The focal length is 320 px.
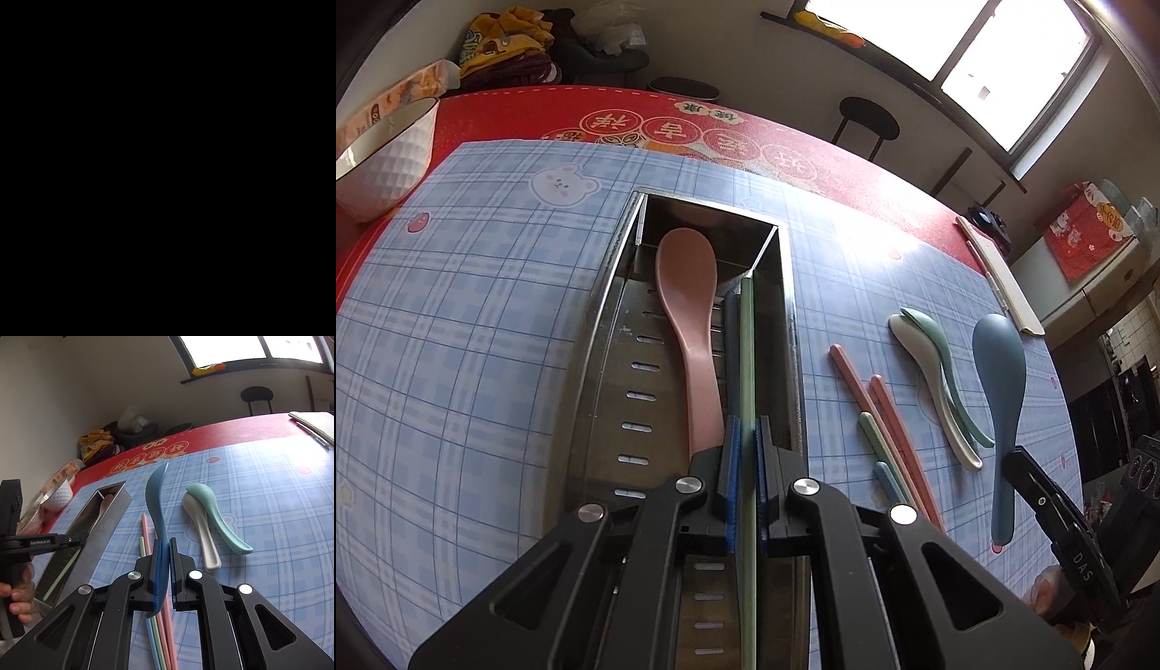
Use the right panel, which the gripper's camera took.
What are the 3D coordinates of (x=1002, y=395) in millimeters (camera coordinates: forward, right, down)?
(139, 150, 30)

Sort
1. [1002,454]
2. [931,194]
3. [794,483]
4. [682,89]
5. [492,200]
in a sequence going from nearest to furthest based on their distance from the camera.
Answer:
1. [794,483]
2. [1002,454]
3. [492,200]
4. [682,89]
5. [931,194]

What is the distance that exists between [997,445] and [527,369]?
270 millimetres

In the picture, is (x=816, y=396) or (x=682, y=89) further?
(x=682, y=89)

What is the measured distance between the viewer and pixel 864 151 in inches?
40.98

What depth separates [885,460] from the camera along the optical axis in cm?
17.4

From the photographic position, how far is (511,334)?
0.137 metres

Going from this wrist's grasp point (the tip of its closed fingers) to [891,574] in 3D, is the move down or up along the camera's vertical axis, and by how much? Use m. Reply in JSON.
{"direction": "down", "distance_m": 0.020}

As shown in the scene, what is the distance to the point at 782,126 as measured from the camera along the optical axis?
40.6 centimetres

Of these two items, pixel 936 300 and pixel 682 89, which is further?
pixel 682 89

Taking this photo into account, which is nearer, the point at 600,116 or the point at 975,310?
the point at 600,116

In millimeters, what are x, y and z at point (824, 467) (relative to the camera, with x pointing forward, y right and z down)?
(163, 44, 69)

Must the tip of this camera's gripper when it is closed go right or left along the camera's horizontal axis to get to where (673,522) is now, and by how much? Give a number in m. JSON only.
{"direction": "left", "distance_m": 0.017}

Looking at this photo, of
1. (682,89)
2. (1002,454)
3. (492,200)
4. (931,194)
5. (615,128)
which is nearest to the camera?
(1002,454)

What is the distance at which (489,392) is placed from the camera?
0.390 ft

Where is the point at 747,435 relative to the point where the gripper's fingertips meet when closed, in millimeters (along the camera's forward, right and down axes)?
(-11, 1, 1)

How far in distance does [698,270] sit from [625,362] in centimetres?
6.7

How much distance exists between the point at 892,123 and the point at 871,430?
1.196m

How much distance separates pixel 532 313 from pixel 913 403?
0.848 feet

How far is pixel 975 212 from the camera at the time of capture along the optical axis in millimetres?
1037

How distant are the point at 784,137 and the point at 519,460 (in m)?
0.467

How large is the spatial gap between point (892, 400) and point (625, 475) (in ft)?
0.553

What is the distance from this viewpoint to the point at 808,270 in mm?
240

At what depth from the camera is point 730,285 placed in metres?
0.202

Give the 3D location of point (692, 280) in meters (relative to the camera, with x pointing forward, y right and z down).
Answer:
(0.176, -0.030, -0.035)

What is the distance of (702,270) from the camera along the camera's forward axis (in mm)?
179

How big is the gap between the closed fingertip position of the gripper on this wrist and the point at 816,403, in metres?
0.066
